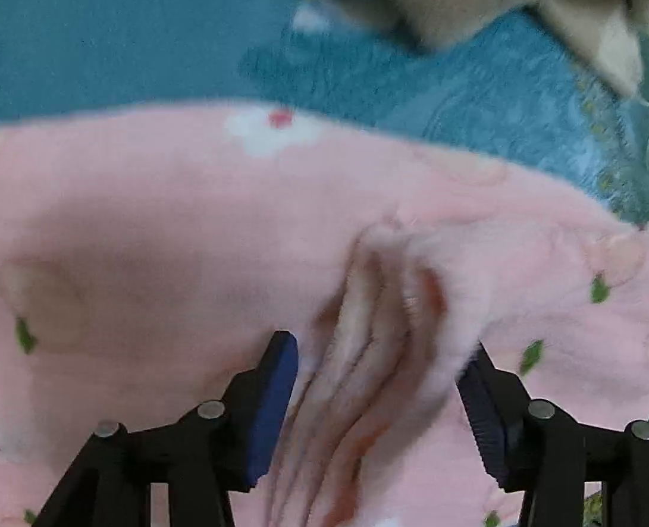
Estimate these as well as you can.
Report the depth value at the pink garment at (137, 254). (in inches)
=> approximately 4.5 inches
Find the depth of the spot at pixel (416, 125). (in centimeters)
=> approximately 15.3 centimeters
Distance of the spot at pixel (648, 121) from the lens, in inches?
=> approximately 7.6 inches
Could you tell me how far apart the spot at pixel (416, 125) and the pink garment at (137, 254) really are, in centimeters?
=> approximately 12.7 centimeters
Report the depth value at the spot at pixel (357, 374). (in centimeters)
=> approximately 11.7 centimeters
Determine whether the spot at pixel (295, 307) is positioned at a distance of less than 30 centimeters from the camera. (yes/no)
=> yes
